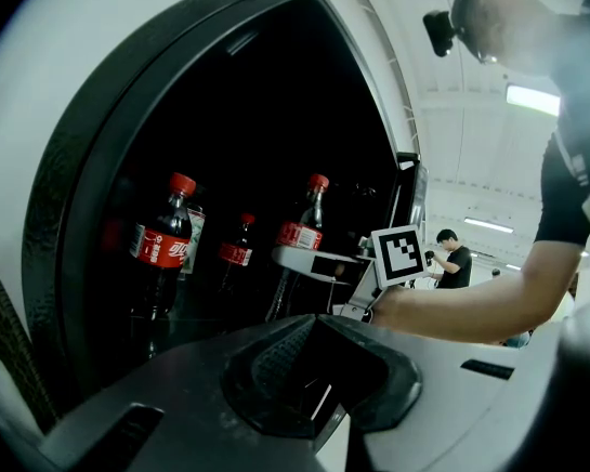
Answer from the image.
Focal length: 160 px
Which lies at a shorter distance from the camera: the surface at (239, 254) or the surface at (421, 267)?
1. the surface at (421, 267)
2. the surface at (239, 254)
1
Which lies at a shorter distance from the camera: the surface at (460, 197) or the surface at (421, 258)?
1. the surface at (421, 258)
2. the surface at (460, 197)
1
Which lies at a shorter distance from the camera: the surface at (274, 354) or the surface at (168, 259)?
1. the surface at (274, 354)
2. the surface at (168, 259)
1
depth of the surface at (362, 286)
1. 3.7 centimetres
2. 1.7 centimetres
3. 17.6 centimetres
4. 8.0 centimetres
3
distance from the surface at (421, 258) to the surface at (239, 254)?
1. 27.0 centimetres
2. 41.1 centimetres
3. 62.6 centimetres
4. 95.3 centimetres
1
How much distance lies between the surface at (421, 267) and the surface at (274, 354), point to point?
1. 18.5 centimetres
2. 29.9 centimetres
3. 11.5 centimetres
1
